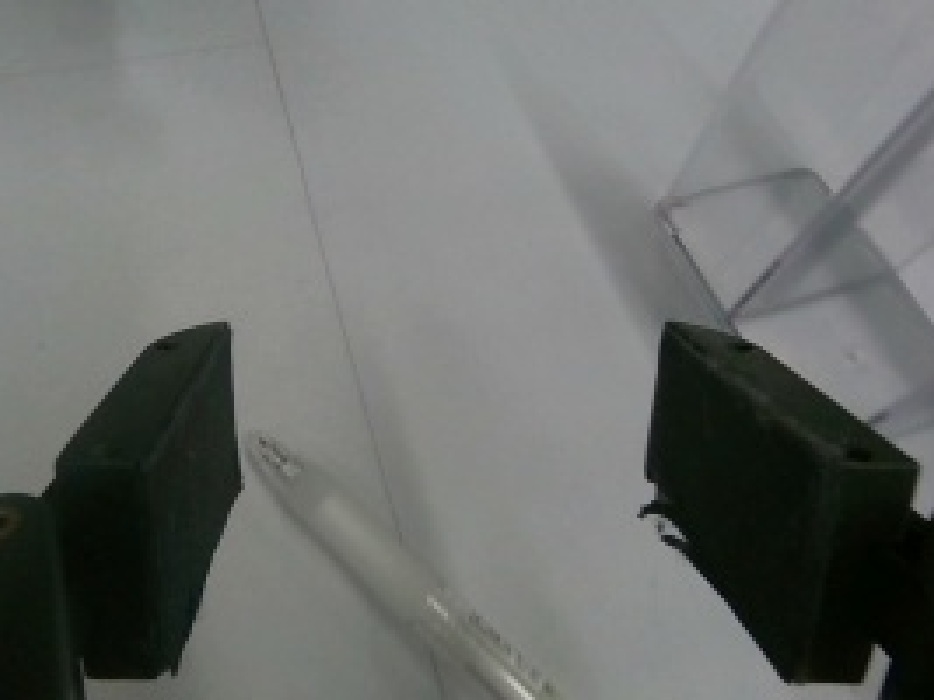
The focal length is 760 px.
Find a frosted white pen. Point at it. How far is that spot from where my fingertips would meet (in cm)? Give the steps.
Where the fingertips would meet: pixel (436, 379), depth ≈ 11.2 cm
Frosted white pen: pixel (407, 589), depth ≈ 16.8 cm
Ahead = object depth - fingertip depth = 16.8 - 11.2 = 5.6 cm
Right of the fingertips ≈ -0.2 cm
Down from the fingertips ≈ 5.0 cm
Straight-line distance = √(ahead² + right² + down²) = √(5.6² + (-0.2)² + 5.0²) = 7.5 cm
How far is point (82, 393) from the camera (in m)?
0.19
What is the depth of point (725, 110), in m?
0.19
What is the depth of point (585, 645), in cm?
16.5
